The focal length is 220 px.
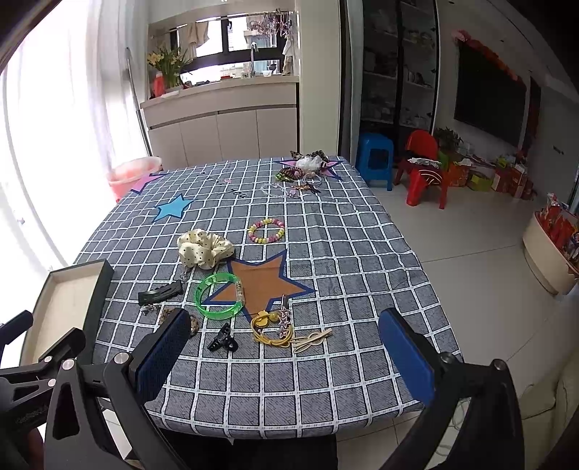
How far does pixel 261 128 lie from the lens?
4.734ft

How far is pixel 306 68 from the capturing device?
3.498 ft

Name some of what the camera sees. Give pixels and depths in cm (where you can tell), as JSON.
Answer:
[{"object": "green bangle", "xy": [220, 295]}, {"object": "empty beige tray", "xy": [62, 307]}, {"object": "silver pin", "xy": [284, 314], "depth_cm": 28.9}, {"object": "blue stool", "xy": [376, 159], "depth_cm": 156.3}, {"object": "beaded bracelet", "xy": [267, 230]}, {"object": "black hair clip", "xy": [160, 292], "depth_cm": 31.2}]

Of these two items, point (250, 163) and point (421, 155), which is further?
point (421, 155)

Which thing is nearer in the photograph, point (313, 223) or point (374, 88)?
point (313, 223)

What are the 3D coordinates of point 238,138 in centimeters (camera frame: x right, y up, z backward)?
(-33.0, 79.8, -147.4)

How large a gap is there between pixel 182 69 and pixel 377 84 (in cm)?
175.2

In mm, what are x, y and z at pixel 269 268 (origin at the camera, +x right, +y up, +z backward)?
(-23, -35, -351)

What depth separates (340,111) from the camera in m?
1.305

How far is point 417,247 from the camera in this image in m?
1.193

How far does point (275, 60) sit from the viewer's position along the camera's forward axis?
1501 mm

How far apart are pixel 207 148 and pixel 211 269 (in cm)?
146.1

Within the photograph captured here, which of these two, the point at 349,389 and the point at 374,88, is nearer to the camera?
the point at 349,389

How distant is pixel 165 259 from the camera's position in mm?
373

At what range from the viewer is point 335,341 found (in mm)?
256

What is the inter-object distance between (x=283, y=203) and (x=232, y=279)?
0.229 m

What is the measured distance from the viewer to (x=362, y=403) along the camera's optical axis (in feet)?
0.630

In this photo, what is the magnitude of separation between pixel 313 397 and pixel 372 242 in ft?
0.955
